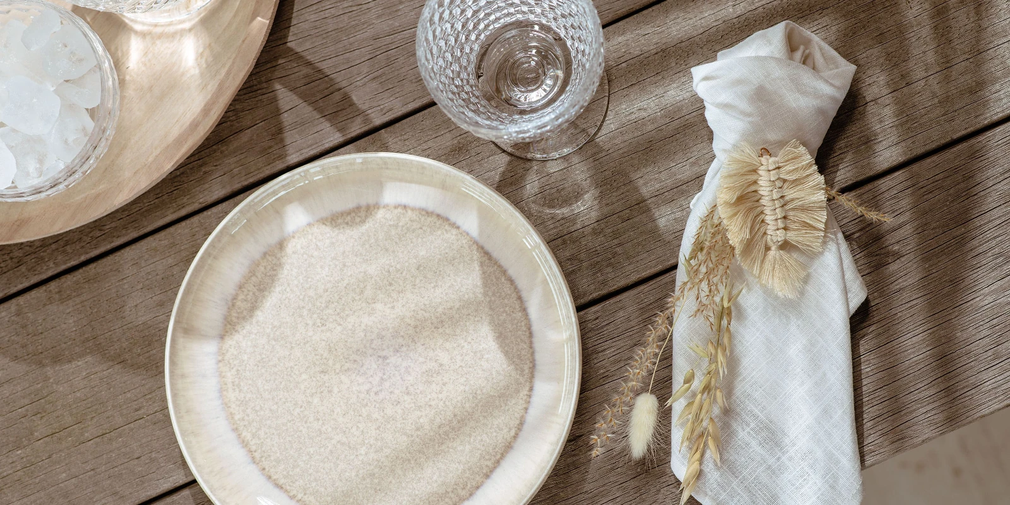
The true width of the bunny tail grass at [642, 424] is 0.014 m.
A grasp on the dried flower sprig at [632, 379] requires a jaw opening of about 0.018 m.
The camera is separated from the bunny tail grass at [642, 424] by 0.504 m.
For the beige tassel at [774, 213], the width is 0.058 m.
